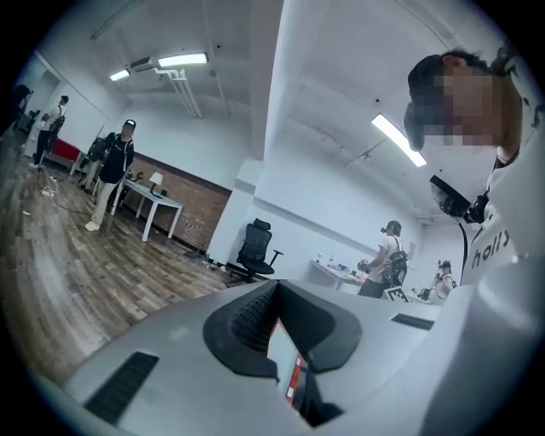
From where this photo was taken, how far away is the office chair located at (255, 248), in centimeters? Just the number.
222.8
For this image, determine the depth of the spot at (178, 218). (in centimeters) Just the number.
231.0
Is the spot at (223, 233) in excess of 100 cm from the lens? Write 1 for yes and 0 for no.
1
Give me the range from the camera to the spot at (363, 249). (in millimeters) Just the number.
2783
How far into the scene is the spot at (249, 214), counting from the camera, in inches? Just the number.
98.5
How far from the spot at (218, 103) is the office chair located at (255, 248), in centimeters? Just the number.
328.9
